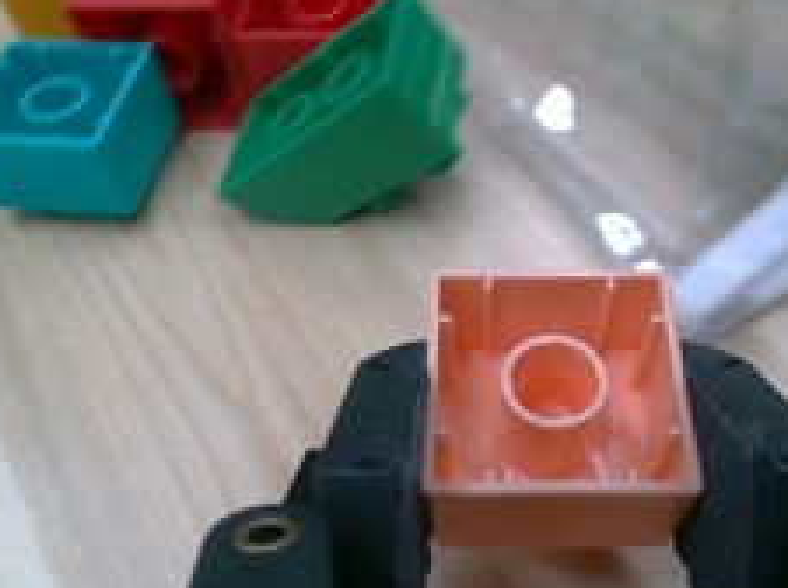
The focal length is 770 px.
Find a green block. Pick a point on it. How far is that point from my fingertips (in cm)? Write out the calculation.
Where the fingertips would meet: at (545, 395), depth ≈ 11.2 cm
Green block: at (348, 124), depth ≈ 13.8 cm
Ahead = object depth − fingertip depth = 13.8 − 11.2 = 2.6 cm
Right of the fingertips ≈ -3.4 cm
Down from the fingertips ≈ -4.8 cm
Total distance = √(ahead² + right² + down²) = √(2.6² + (-3.4)² + (-4.8)²) = 6.4 cm
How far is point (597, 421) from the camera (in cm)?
8.2
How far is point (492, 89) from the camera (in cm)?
18.6
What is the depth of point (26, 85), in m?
0.161
